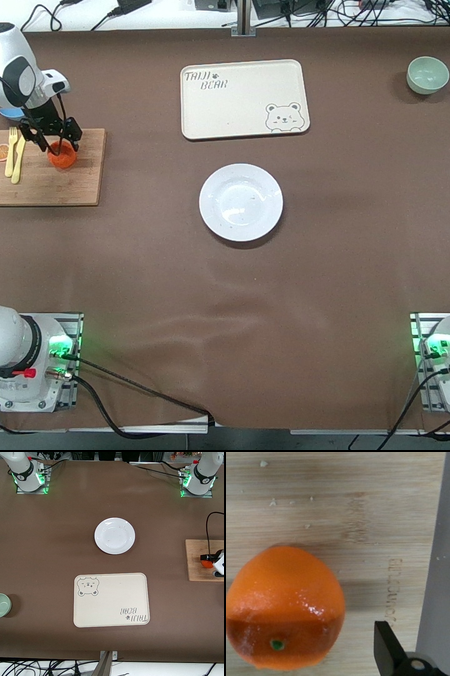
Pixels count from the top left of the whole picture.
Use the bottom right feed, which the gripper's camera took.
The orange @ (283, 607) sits 0.035 m from the gripper's fingertips.
